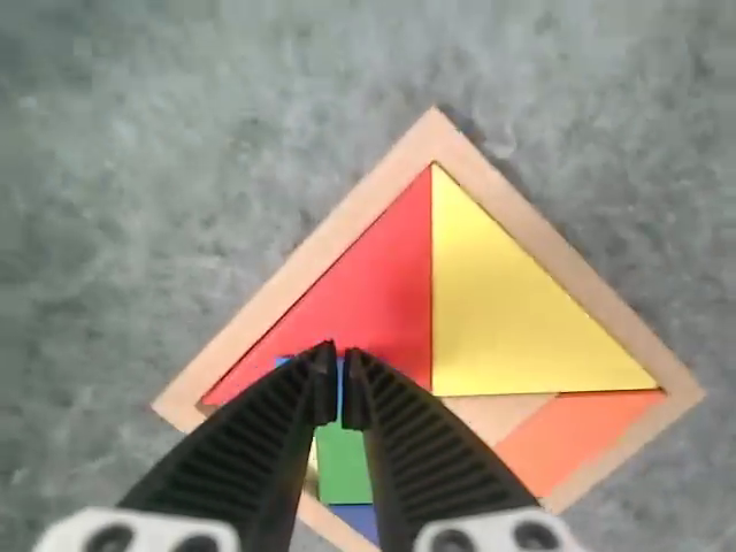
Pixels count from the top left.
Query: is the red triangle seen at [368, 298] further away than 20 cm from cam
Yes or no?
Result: No.
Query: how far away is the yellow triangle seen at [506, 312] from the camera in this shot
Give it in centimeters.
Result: 15.1 cm.
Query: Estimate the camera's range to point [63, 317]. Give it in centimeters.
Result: 15.7 cm.
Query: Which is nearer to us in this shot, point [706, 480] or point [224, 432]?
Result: Point [224, 432].
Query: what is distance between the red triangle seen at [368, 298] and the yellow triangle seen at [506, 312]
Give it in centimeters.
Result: 4.0 cm.
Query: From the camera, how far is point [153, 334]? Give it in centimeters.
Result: 15.9 cm.
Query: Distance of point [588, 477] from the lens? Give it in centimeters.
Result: 16.7 cm.
